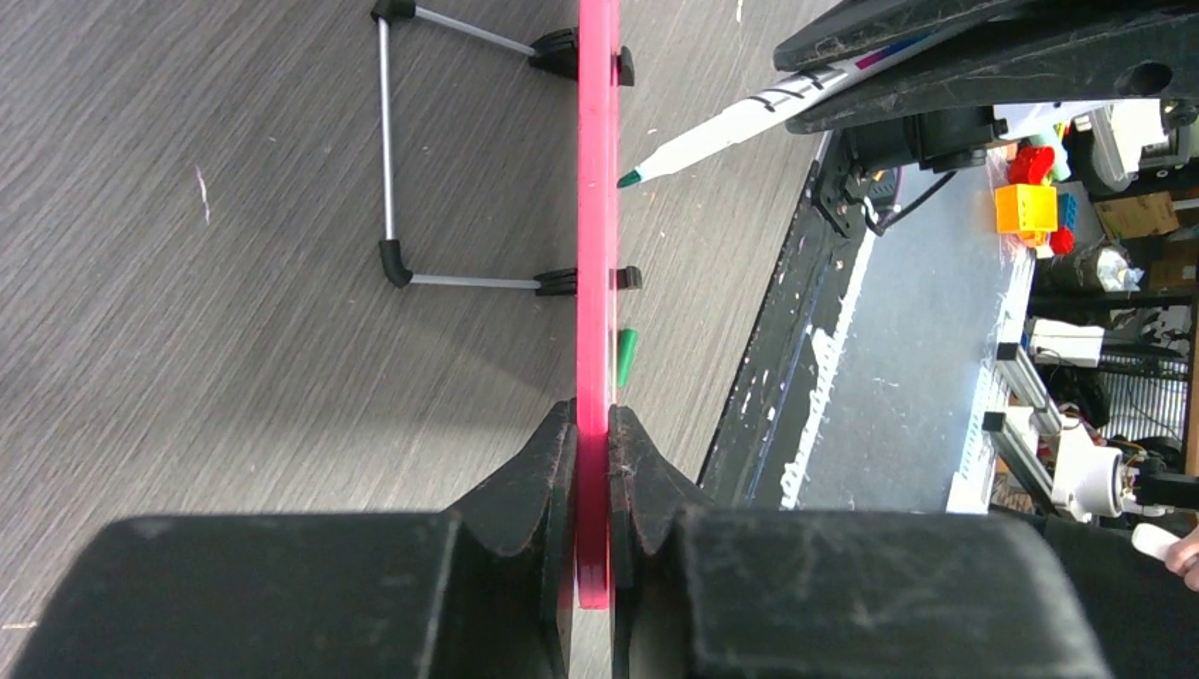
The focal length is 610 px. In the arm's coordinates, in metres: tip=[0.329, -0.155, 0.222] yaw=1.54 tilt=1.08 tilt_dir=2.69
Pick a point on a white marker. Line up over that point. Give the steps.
White marker: pixel (796, 92)
Spot straight below the gripper: (345, 396)
Error right in the image: about 0.049 m
Error up in the image: about 0.087 m
Image right, in the arm's axes = (cos(yaw), sin(yaw)) = (cos(1.54), sin(1.54)) = (0.031, 1.000)
Image up, in the arm's axes = (-sin(yaw), cos(yaw)) = (-1.000, 0.031)
Move = error right * image right + error up * image up = 0.049 * (0.031, 1.000) + 0.087 * (-1.000, 0.031) = (-0.085, 0.052) m
New position = tip + move = (0.329, -0.155) + (-0.085, 0.052) = (0.244, -0.103) m
Distance to move = sqrt((-0.085)^2 + 0.052^2) = 0.100 m
Lined up before the move (within 0.02 m)? 0.100 >= 0.02, so no
